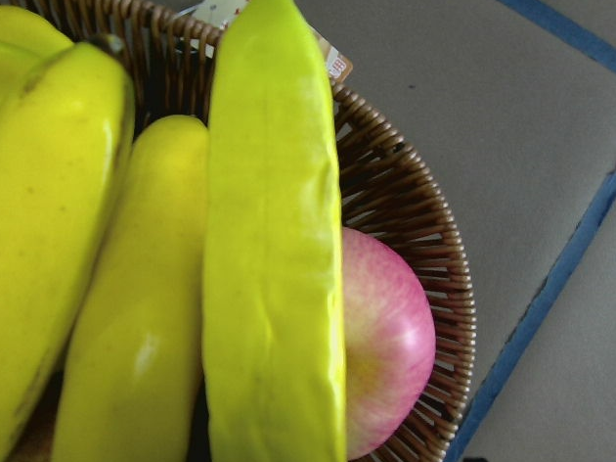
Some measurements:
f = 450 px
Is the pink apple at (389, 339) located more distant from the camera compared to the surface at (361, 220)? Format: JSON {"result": false}
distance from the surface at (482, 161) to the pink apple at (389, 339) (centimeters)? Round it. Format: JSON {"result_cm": 12}
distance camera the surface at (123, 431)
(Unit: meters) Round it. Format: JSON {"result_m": 0.12}
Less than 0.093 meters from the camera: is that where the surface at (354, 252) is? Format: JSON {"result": false}
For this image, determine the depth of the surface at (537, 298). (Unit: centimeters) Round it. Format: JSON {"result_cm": 22}
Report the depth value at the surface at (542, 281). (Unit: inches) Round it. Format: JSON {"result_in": 9}
